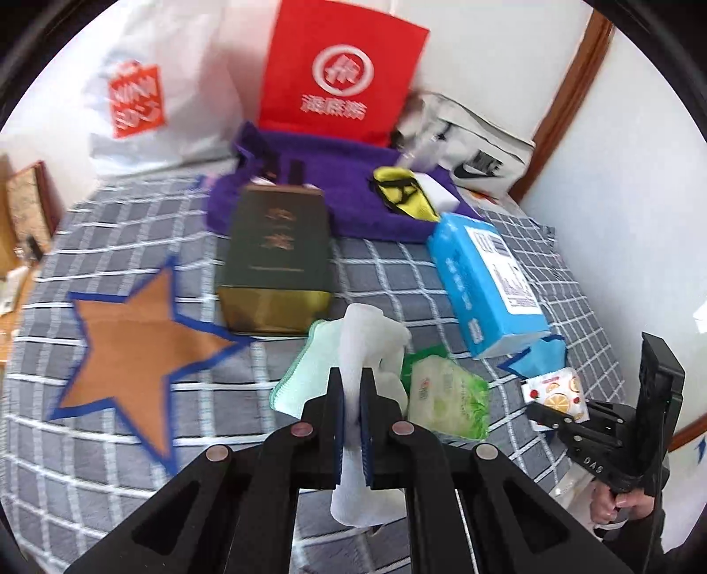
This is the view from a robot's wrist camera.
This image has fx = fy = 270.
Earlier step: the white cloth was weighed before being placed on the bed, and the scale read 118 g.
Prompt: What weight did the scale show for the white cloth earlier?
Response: 118 g

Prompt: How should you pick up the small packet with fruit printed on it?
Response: Pinch it gently by an edge, without squashing it.

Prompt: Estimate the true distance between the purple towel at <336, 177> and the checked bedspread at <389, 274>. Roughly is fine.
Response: ~0.19m.

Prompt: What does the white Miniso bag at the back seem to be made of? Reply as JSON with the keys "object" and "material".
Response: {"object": "white Miniso bag", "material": "plastic"}

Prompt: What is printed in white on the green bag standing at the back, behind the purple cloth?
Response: That bag is red; it has a round logo and Chinese characters.

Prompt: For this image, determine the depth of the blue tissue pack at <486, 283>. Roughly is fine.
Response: ~0.23m.

